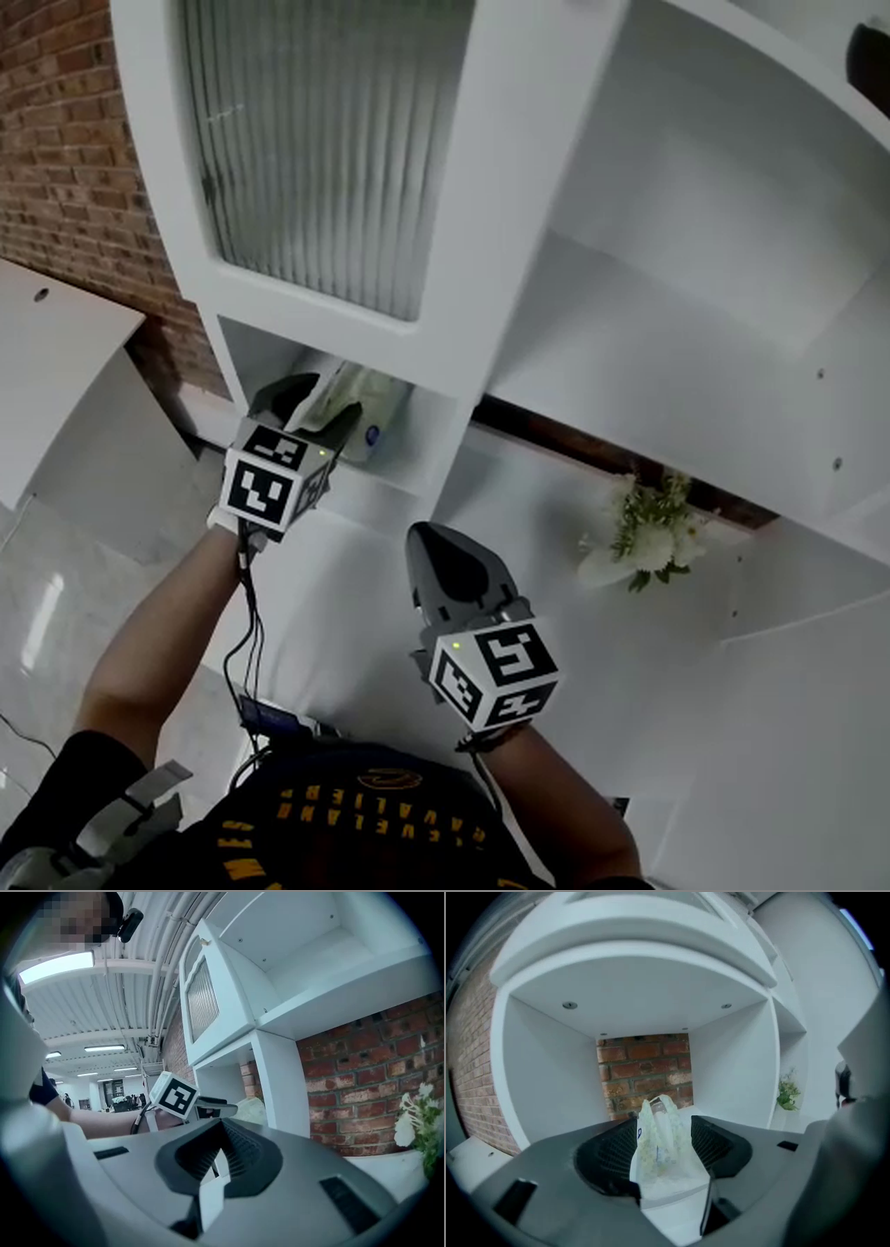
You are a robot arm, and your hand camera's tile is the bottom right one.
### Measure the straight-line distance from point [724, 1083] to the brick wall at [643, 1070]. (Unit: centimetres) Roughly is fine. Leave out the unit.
26

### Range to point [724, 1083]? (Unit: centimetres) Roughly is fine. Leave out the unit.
20

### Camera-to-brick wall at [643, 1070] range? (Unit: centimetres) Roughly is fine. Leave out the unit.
37

